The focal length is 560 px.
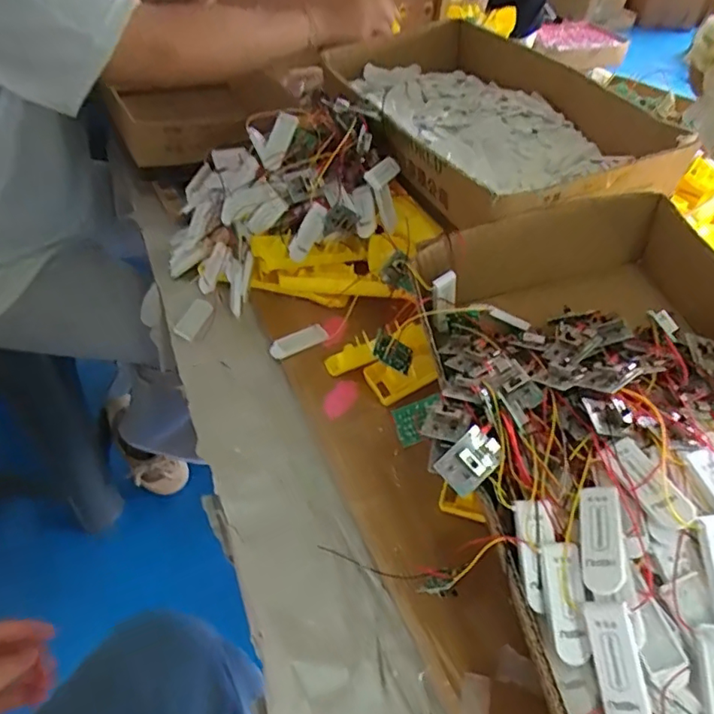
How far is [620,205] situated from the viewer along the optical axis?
0.468 m

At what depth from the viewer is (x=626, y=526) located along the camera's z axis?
293mm

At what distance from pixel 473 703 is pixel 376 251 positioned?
1.362 feet

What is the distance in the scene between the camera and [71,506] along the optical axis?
4.136 feet

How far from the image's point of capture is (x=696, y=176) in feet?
2.595

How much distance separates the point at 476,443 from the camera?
0.328 meters

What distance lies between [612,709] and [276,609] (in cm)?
21.4

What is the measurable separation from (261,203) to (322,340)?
14.6 centimetres

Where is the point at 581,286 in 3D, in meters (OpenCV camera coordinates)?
(0.201, -0.063, 0.500)

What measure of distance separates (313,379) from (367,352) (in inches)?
2.44

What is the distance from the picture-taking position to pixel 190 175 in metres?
0.684

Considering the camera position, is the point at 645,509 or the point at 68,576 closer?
the point at 645,509

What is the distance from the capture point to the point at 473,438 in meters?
0.329

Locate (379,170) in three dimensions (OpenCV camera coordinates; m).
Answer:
(0.024, -0.191, 0.574)

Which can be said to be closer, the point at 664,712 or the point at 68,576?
the point at 664,712

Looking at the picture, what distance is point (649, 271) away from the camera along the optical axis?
47.9 cm

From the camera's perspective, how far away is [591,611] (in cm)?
28.0

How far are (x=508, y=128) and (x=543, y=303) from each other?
0.231m

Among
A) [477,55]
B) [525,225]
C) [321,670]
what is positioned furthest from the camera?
[477,55]

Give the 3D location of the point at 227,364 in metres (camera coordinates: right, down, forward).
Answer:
(-0.125, 0.008, 0.538)

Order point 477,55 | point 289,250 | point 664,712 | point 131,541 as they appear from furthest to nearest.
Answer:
point 131,541 → point 477,55 → point 289,250 → point 664,712

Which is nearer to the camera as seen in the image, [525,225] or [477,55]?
[525,225]

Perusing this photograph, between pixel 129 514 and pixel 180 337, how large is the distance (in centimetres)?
84.6
